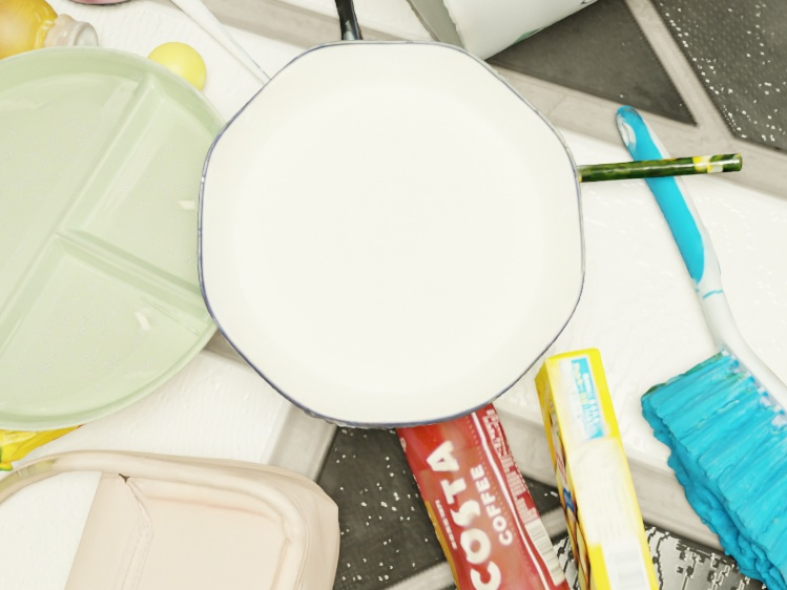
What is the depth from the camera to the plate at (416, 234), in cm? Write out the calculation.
Edge pixels: (198, 234), (583, 234)
True size parallel to the image plane ≈ 20.6 cm
Apparent size = 583 − 198 = 385 px
Focal length ≈ 960 px
Depth = focal length × true size / apparent size = 960 × 20.6 / 385 = 51.4 cm
